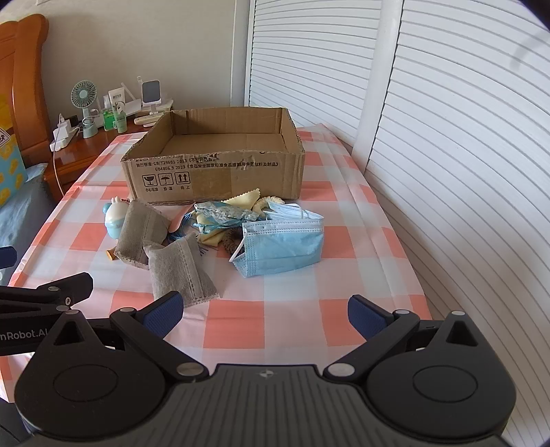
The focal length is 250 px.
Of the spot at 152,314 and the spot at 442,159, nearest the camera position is the spot at 152,314.
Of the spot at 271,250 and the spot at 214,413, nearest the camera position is the spot at 214,413.
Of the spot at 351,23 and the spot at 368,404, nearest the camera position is the spot at 368,404.
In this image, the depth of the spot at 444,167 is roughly 32.8 centimeters.
